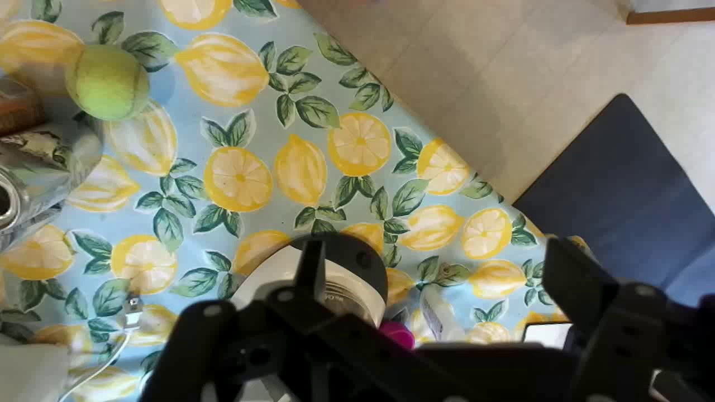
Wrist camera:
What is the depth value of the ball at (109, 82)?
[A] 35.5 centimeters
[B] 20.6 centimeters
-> A
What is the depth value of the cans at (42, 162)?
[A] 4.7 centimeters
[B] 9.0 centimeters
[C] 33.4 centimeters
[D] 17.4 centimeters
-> C
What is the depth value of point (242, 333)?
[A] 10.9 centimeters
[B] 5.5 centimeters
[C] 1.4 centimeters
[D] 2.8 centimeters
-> A
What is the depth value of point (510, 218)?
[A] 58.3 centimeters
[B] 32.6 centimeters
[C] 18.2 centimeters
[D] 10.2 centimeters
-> A
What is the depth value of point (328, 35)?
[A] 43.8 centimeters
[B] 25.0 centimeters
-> A
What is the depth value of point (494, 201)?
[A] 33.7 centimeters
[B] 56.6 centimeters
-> B
